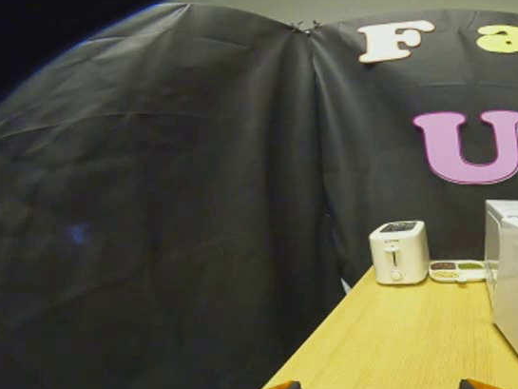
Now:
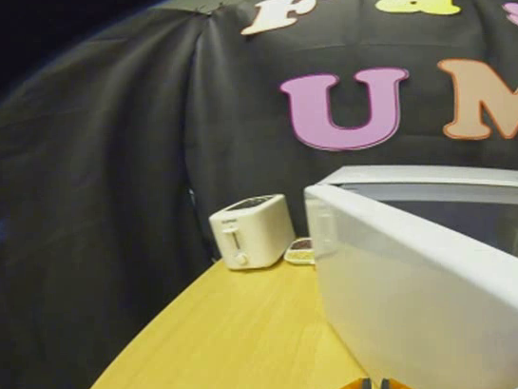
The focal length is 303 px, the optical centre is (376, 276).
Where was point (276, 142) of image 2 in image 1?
[410, 172]
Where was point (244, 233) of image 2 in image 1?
[403, 252]
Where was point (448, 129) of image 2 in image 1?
out of view
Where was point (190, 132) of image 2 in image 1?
[329, 158]
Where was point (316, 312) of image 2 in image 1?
[479, 320]
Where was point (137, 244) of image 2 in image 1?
[282, 257]
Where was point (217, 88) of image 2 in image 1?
[354, 119]
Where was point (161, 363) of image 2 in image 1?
[345, 361]
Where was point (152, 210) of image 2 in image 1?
[296, 226]
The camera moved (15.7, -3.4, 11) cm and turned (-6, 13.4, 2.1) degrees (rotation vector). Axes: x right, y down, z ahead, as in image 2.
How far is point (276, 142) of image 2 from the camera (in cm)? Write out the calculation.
Match in image 1: (410, 172)
Lens distortion: too large to triangulate
Estimated depth ≈ 66.0 cm
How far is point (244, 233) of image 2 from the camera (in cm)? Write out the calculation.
Match in image 1: (403, 252)
Lens distortion: too large to triangulate
Estimated depth ≈ 55.6 cm
